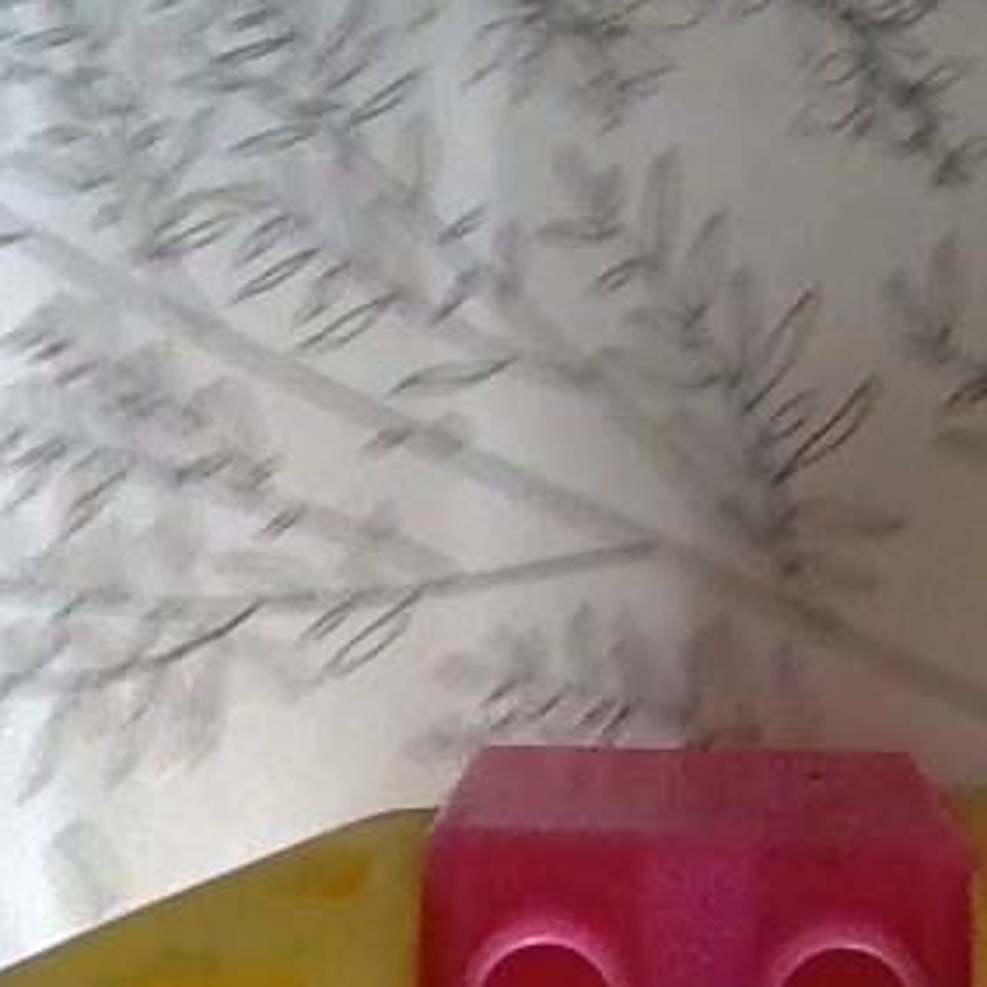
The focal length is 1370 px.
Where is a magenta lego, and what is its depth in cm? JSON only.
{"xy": [701, 925], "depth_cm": 7.3}
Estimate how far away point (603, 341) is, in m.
0.11
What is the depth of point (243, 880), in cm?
8.0
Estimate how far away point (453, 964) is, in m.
0.07
